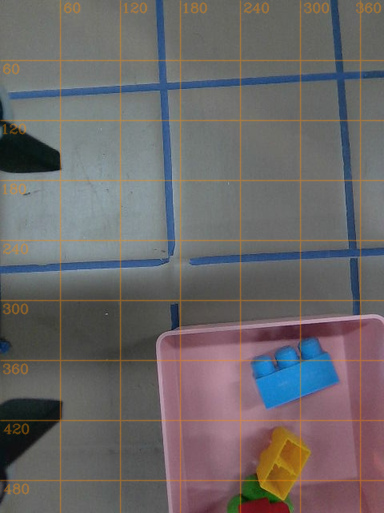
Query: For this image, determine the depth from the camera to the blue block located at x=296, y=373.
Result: Roughly 45 cm from the viewpoint.
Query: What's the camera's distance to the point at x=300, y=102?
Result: 50 cm, roughly.
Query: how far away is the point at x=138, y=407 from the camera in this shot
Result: Maybe 49 cm.
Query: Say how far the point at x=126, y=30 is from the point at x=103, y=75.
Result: Best guess: 7 cm.
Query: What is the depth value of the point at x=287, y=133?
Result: That's 50 cm.
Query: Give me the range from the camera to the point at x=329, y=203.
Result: That's 50 cm.
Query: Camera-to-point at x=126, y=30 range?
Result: That's 51 cm.
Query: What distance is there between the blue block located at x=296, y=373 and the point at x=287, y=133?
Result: Somewhere around 31 cm.
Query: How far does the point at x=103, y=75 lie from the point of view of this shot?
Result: Estimated at 51 cm.
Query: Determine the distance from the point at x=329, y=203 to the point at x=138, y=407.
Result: Estimated: 37 cm.
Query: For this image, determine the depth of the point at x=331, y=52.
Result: Roughly 50 cm from the viewpoint.
